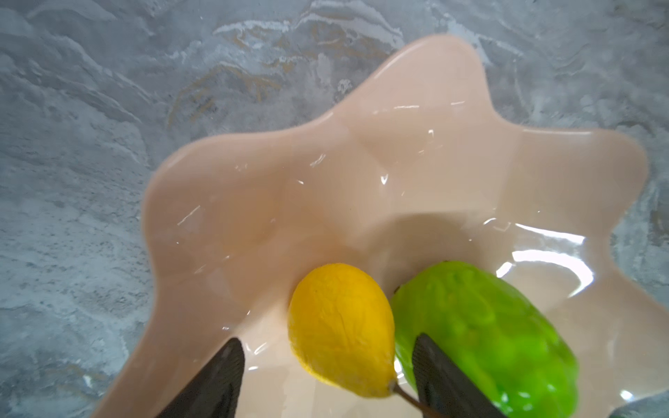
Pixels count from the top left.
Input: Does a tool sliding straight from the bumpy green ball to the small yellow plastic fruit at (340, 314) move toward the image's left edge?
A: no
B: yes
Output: B: yes
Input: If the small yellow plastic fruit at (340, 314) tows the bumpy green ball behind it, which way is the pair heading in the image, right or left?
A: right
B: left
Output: B: left
